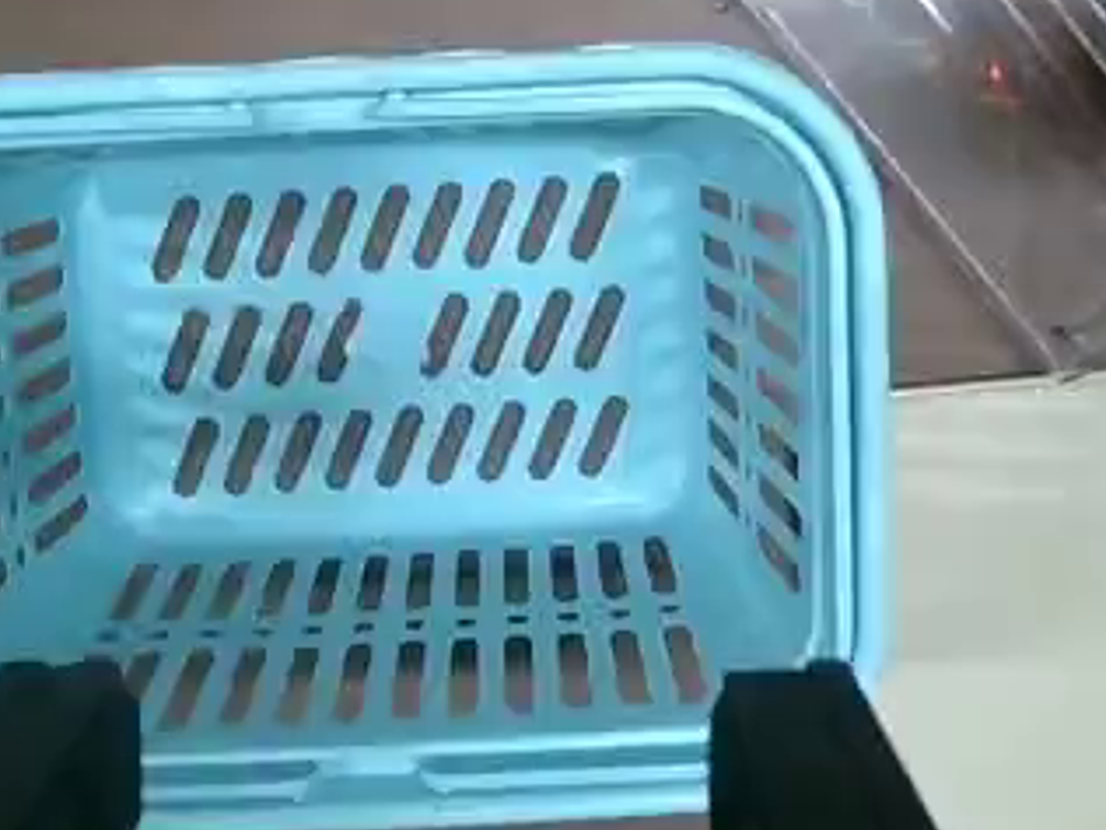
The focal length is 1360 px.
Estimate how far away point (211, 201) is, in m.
0.562
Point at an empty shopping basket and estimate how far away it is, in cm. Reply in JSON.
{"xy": [330, 432], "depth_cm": 57.8}
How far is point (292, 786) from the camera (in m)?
0.421
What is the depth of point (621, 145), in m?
0.558
